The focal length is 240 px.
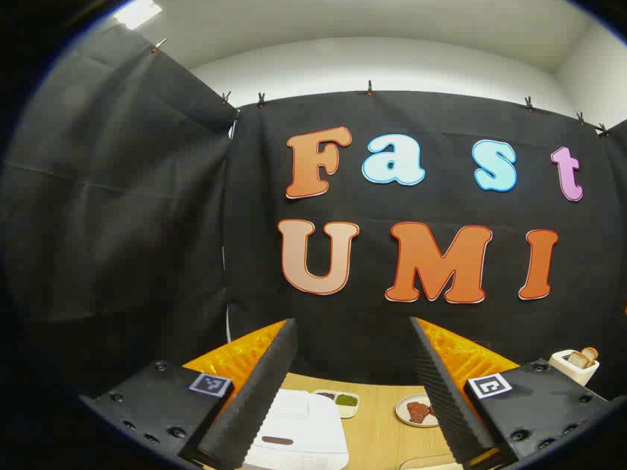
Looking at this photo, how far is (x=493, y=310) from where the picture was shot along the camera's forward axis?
0.60m

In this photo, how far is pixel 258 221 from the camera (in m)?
1.02

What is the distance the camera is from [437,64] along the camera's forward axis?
2.832 feet

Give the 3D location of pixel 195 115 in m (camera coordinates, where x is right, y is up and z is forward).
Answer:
(-0.540, 0.573, 0.827)

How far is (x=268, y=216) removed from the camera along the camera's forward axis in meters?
1.00

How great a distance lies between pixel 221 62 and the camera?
1340mm

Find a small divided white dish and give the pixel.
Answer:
(338,401)

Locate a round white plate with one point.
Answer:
(415, 409)

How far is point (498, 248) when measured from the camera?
614 mm

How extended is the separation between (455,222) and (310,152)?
2.122 feet

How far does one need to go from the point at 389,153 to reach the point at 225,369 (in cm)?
88.5

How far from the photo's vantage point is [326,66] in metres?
1.03

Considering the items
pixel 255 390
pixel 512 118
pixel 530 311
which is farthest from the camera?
pixel 512 118

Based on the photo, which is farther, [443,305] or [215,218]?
[215,218]

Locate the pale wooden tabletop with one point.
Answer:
(389, 439)

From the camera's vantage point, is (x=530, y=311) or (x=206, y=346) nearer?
(x=530, y=311)

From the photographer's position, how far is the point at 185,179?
32.42 inches

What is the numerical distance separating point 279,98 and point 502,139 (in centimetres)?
107.7

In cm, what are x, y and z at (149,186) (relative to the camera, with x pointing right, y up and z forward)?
(-56.7, 17.3, 65.8)

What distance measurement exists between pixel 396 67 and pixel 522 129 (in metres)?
0.76
